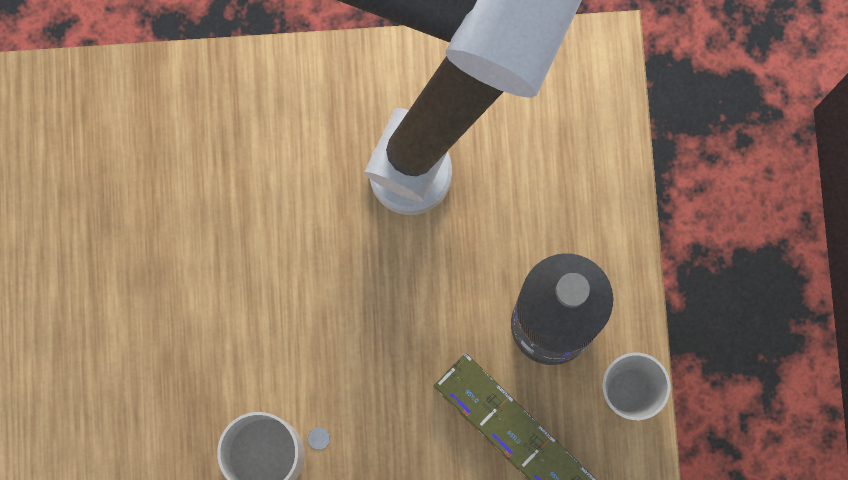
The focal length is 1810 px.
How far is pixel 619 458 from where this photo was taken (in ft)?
6.332

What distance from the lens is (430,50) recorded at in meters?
1.998

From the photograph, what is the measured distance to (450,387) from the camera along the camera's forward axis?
74.79 inches

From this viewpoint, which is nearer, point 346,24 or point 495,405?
point 495,405

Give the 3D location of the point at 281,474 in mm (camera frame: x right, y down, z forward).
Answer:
(-151, 249, 1926)

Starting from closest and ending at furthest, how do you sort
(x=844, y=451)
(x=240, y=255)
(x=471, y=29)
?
(x=471, y=29) → (x=240, y=255) → (x=844, y=451)

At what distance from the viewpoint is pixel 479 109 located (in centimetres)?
141.8

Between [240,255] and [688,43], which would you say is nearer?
[240,255]

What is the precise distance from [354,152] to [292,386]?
10.37 inches

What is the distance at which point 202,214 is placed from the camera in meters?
1.972

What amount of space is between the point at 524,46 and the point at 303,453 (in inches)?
32.55

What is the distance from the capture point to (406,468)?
193.0cm

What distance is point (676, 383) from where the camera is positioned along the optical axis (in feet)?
8.484

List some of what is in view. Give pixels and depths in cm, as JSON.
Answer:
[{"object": "cup", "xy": [636, 386], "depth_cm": 193.7}]

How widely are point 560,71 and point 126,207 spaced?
497 millimetres

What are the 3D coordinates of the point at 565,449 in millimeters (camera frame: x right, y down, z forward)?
(147, 218, 1890)

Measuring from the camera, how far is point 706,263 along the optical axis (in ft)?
8.567

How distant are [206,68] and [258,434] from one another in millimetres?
406
